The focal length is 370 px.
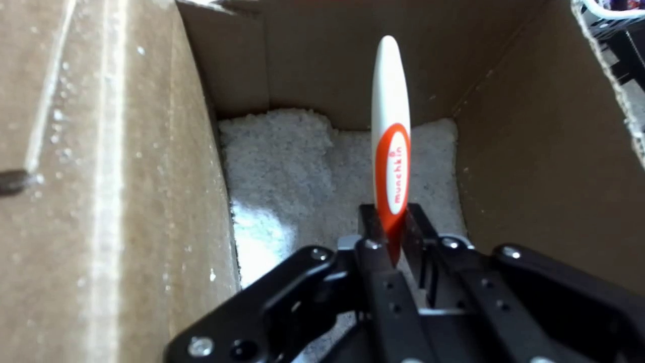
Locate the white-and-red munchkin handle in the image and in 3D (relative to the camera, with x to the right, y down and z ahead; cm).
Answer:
(392, 151), at (2.7, -1.3, 14.9)

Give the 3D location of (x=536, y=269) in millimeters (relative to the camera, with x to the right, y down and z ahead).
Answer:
(63, 26, 111)

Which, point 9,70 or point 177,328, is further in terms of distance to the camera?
point 177,328

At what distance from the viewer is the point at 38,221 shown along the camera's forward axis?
66mm

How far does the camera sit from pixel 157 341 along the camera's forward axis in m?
0.079

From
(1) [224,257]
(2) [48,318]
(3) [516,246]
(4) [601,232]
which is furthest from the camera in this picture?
(1) [224,257]

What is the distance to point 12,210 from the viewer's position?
6.6 cm

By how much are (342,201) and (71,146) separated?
20.1 cm

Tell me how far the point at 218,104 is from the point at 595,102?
164 mm

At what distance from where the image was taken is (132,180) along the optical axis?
0.249ft

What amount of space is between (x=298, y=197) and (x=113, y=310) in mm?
178

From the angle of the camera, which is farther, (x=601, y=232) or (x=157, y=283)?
(x=601, y=232)

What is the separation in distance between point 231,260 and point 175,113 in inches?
4.09

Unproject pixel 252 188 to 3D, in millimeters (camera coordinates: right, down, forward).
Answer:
(-43, 3, 221)

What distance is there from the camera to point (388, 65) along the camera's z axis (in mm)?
147

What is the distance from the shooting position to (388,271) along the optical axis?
0.342 feet

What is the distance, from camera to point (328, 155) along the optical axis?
0.234 meters

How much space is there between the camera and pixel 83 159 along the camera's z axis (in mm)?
71
